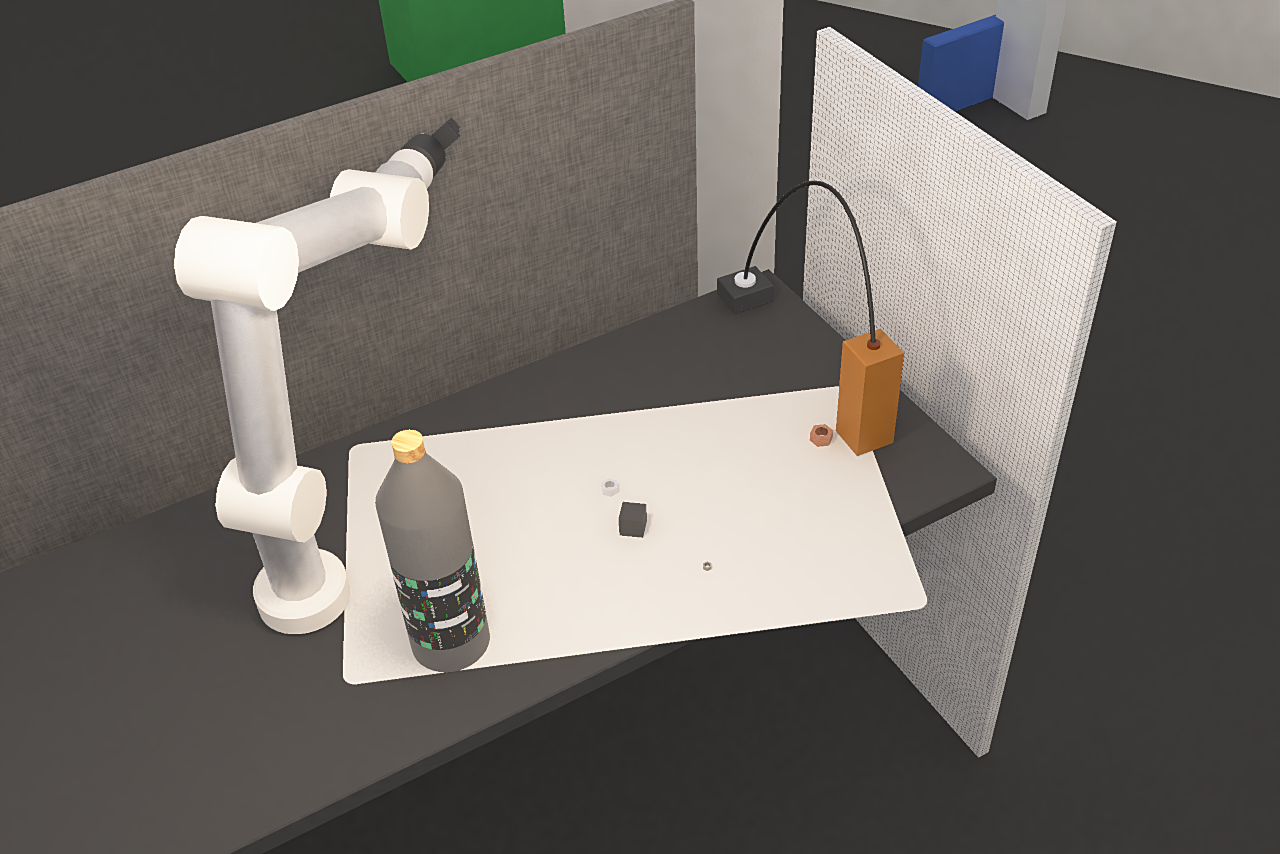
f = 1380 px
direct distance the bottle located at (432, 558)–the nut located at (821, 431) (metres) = 0.6
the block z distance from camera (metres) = 1.6
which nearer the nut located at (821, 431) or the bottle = bottle
